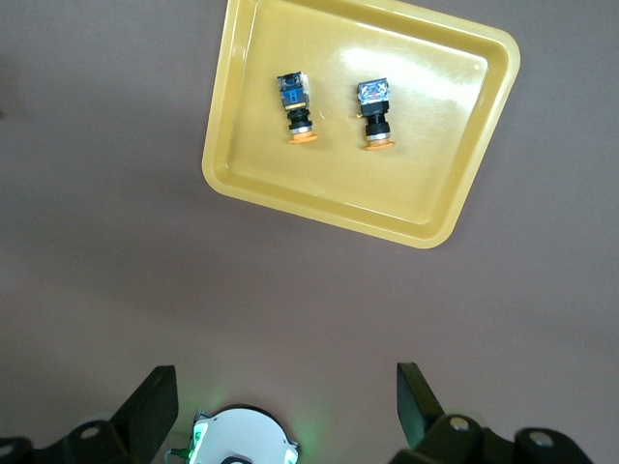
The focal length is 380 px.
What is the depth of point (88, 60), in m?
0.477
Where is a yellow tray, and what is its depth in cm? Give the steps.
Pixel: (450, 68)
Edge pixels: (216, 72), (487, 146)
Size in pixels = sqrt((487 - 216)^2 + (146 - 72)^2) = 281 px
Real size: about 33.0 cm
Distance = focal length * real size / size in pixels = 380 * 33.0 / 281 = 44.6 cm
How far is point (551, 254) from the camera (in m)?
0.498
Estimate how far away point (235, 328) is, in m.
0.587
